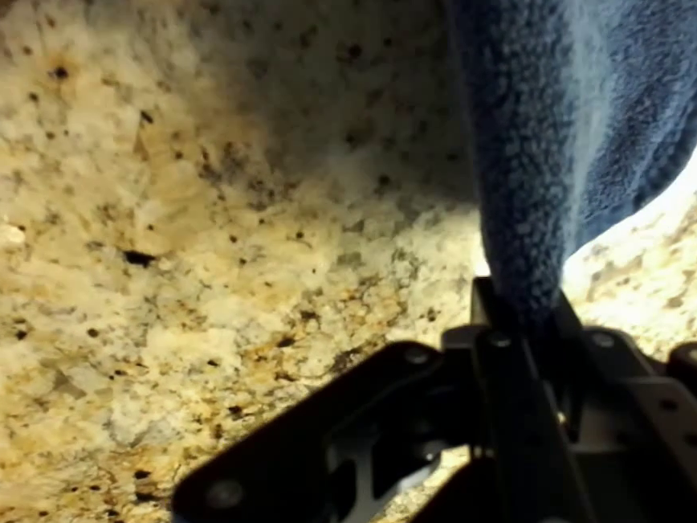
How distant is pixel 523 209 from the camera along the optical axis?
0.461 ft

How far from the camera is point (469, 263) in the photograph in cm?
25.0

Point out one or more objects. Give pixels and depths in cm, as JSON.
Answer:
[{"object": "blue cloth", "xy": [562, 116], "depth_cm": 13.7}]

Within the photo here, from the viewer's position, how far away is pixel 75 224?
221 millimetres

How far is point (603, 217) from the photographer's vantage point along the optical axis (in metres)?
0.213

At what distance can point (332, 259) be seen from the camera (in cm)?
24.2

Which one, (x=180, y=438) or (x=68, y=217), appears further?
(x=180, y=438)

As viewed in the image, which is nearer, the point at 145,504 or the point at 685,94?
the point at 685,94

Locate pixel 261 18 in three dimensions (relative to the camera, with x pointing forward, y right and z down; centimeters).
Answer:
(18.8, -2.7, -7.5)

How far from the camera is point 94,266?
0.231 metres

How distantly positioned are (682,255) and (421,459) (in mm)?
205

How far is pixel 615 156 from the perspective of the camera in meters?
0.198

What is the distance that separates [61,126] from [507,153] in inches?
5.69

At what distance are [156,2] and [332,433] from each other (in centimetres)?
14.6

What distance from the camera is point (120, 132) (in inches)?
8.02

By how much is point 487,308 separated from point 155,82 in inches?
5.06

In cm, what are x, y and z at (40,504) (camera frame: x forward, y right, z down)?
(30.4, -14.9, 11.9)

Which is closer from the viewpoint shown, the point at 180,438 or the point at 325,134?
the point at 325,134
